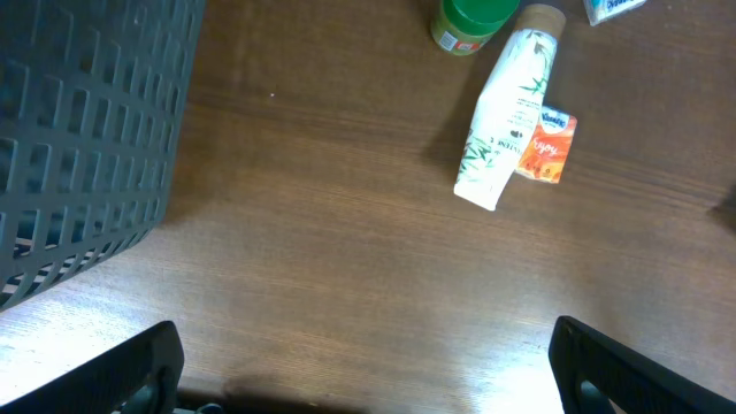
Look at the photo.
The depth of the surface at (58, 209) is 22.9 cm.
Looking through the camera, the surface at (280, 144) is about 41.5 cm away.
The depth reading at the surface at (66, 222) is 23.8 cm.
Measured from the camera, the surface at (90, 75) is 23.2 cm away.
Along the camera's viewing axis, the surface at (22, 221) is 20.7 cm out.
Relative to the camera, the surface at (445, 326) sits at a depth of 43.1 cm.
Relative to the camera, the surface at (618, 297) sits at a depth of 43.9 cm.
